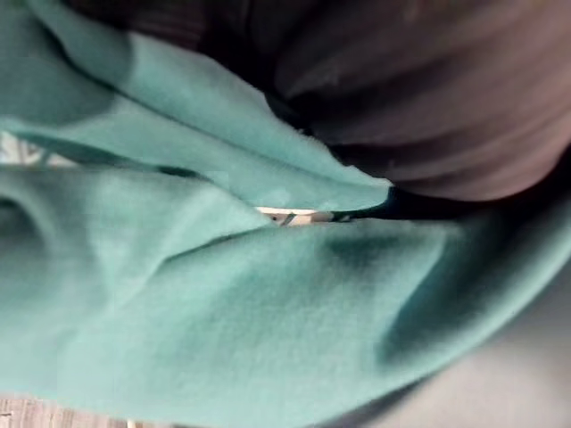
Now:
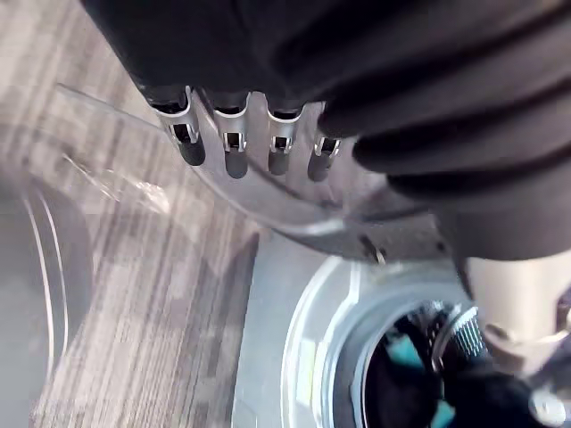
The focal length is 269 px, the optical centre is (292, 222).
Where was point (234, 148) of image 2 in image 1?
out of view
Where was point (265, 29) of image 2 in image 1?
moved
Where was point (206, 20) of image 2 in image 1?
moved
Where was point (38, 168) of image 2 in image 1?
out of view
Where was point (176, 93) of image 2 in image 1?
moved
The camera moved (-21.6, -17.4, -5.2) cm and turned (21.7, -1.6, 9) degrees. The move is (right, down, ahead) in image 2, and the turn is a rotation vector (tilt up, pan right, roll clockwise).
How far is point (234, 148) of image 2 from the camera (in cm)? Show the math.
Same point in image 1: out of view, so can't triangulate
Depth by eye ~ 18.2 cm
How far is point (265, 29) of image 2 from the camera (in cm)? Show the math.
Same point in image 1: it moved, so can't triangulate
Depth by eye ~ 6.0 cm
